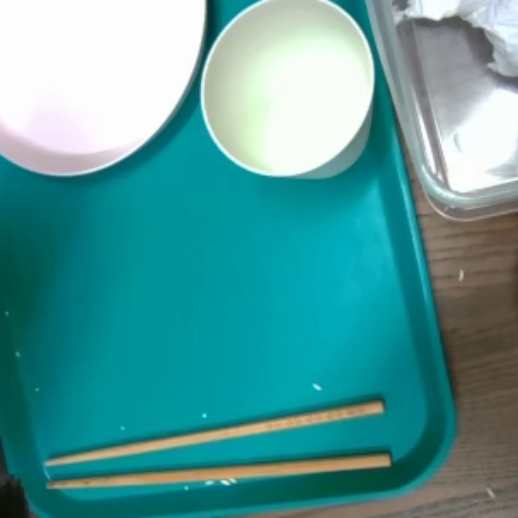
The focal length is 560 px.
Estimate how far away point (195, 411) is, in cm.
35.6
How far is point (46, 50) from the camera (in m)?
0.36
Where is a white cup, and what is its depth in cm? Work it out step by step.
Position in the image: (290, 70)
Endpoints: (201, 89), (374, 89)
Size in pixels = 374 - 201 = 173 px
Physical size ≈ 7.6 cm
Distance = focal length * physical size / size in pixels = 560 * 7.6 / 173 = 24.6 cm
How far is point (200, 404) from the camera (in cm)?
35.5
